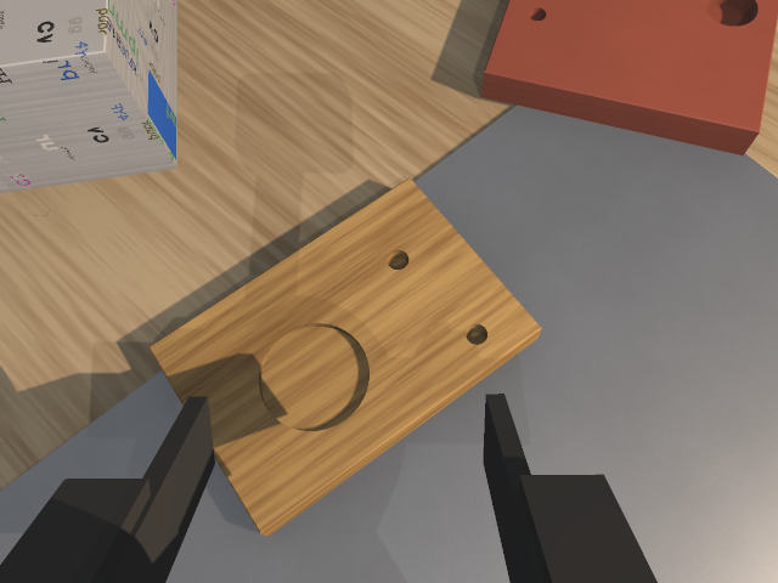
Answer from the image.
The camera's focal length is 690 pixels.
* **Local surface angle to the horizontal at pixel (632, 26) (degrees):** 0°
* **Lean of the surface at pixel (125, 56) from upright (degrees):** 0°
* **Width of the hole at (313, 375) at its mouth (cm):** 3.4 cm
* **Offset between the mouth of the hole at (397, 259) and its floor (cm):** 0.6 cm
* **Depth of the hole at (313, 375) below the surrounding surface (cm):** 0.3 cm
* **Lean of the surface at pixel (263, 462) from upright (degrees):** 90°
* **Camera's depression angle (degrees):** 67°
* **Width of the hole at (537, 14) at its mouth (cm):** 0.6 cm
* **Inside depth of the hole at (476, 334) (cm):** 0.8 cm
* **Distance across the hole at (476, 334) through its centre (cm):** 0.7 cm
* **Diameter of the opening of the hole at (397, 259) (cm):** 0.7 cm
